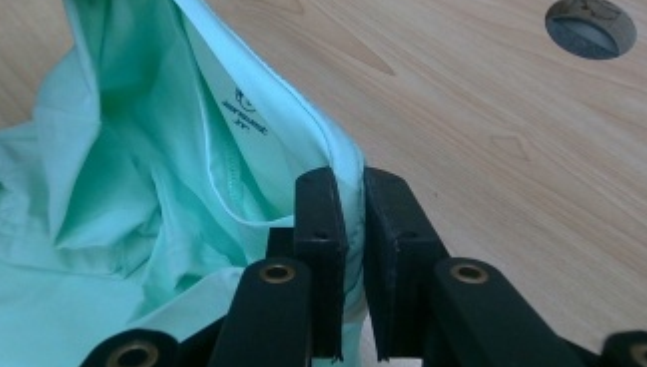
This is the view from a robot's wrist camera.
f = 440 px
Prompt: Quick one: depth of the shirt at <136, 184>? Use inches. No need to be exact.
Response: 8 in.

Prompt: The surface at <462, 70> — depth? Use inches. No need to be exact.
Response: 10 in.

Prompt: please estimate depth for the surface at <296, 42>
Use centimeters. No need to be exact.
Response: 26 cm.

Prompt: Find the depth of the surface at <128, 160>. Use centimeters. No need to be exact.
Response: 21 cm.

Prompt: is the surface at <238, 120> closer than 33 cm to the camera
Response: Yes.

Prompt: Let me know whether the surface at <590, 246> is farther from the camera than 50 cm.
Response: No.

